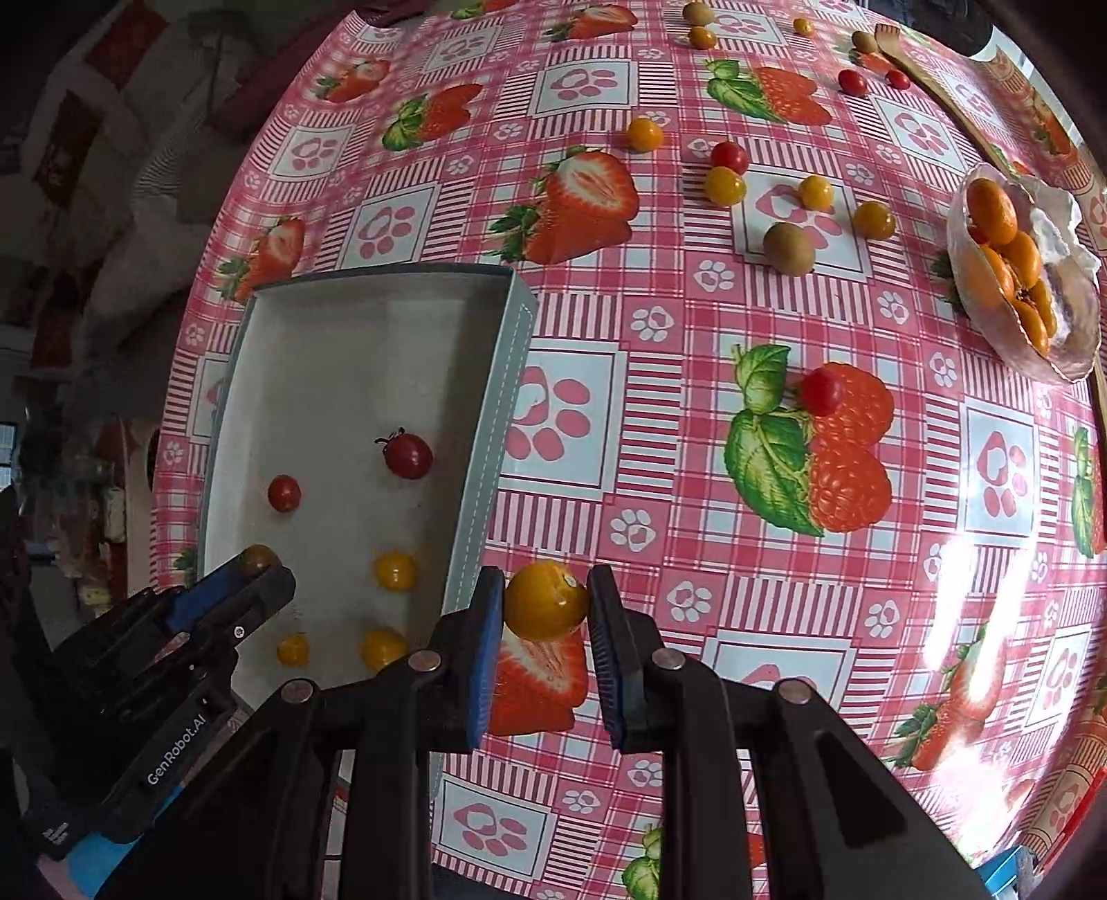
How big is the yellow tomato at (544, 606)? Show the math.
True size ≈ 2.2 cm
Edges: (515, 574), (568, 631)
Size in the image = √((568 - 515)² + (631 - 574)²) = 78 px
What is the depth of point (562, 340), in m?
0.198
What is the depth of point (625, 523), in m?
0.184
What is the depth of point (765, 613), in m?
0.162
